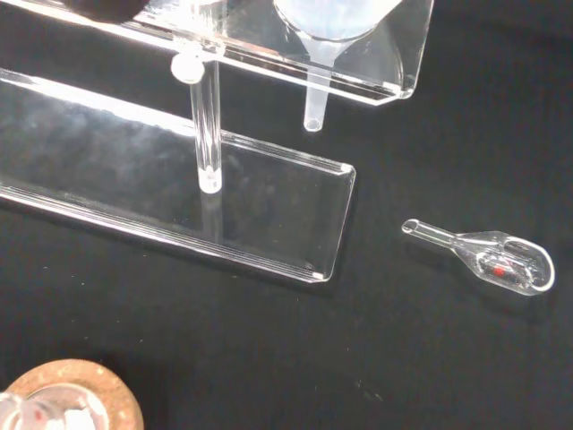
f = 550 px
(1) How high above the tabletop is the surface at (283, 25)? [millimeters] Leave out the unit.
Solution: 186
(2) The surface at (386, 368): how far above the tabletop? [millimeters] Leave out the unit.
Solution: 0
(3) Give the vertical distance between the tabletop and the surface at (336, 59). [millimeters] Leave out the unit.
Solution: 186
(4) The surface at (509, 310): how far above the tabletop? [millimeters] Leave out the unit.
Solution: 0
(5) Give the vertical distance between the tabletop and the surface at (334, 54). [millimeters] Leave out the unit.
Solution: 186
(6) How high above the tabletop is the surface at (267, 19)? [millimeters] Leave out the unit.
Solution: 186
